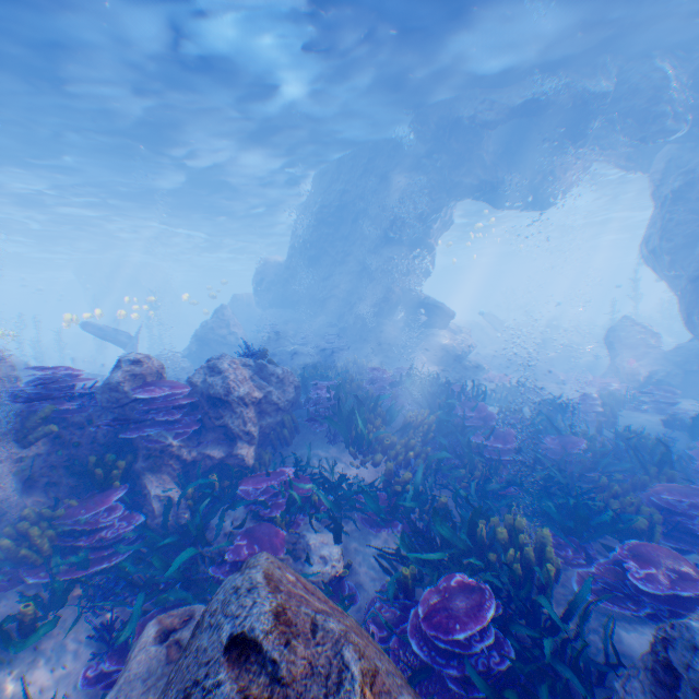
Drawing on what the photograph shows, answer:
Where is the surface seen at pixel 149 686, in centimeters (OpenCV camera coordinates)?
(-180, 302, 313)

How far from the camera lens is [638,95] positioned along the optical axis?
12312 millimetres

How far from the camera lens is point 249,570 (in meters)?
2.71

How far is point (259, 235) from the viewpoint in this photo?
3541 centimetres

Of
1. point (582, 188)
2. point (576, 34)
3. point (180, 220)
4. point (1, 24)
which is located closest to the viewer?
point (1, 24)

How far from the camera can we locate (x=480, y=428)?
9.28m

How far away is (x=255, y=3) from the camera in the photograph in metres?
9.57

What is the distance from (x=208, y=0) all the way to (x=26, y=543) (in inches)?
510

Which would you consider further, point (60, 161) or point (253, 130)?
point (60, 161)

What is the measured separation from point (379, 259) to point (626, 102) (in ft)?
36.6

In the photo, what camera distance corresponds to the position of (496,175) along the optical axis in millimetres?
16328

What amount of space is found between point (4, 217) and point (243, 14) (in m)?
28.4

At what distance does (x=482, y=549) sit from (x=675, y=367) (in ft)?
53.4

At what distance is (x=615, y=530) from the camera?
6.13m

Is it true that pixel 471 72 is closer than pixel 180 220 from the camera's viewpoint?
Yes

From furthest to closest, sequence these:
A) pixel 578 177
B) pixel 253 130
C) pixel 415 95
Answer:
pixel 578 177
pixel 253 130
pixel 415 95

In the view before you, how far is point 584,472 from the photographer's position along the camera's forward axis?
8148mm

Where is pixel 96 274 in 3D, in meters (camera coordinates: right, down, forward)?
(-30.95, -9.16, 42.78)

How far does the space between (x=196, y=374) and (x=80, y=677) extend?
457 centimetres

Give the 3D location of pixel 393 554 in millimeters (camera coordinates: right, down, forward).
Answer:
(697, 3225, 5504)

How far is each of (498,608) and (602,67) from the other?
16.8 meters

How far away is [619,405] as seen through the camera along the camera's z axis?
13.7 m

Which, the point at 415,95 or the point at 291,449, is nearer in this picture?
the point at 291,449
